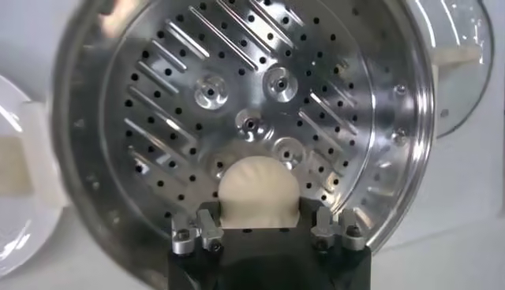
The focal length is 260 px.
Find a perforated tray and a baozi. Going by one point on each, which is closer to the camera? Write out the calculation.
Perforated tray: at (189, 134), depth ~ 25.6 cm
Baozi: at (258, 192), depth ~ 22.5 cm
Comparison: 22.5 < 25.6
Closer to the camera: baozi
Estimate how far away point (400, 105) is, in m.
0.256
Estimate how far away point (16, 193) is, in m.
0.357
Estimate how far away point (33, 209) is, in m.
0.361
